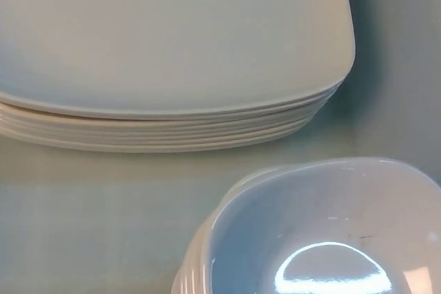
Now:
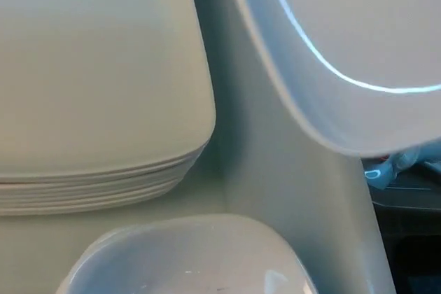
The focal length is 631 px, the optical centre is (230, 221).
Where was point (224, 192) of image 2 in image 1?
[353, 132]
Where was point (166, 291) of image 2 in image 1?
[307, 237]
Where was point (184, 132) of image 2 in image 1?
[320, 67]
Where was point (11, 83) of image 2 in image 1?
[143, 15]
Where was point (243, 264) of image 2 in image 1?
[391, 212]
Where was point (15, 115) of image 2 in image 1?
[147, 48]
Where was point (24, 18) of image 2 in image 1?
out of view
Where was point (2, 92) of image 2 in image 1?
[134, 24]
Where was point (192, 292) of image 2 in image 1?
[334, 240]
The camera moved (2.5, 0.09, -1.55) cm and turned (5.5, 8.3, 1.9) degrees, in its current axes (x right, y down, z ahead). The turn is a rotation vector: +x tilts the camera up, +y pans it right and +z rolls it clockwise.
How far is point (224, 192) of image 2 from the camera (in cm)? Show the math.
Match in image 1: (353, 132)
Lens distortion: small
Without the rotation = (353, 132) rotated by (-5.5, -8.3, -1.9) degrees = (257, 192)
Shift in x = 257 - 224 = 33 px
Pixels from centre = 257 - 230 = 27 px
Depth = (focal length * move right - pixels from centre * move ahead) / shift = (631 * 2.5 - 27 * (-1.55)) / 33 = (1577.5 - (-41.85)) / 33 = 1619.35 / 33 = 49.1 cm
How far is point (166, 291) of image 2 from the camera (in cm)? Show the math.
Match in image 1: (307, 237)
Lens distortion: small
Without the rotation = (307, 237) rotated by (-5.5, -8.3, -1.9) degrees = (217, 297)
Shift in x = 217 - 166 = 51 px
Pixels from centre = 217 - 230 = -13 px
Depth = (focal length * move right - pixels from centre * move ahead) / shift = (631 * 2.5 - (-13) * (-1.55)) / 51 = (1577.5 - 20.15) / 51 = 1557.35 / 51 = 30.5 cm
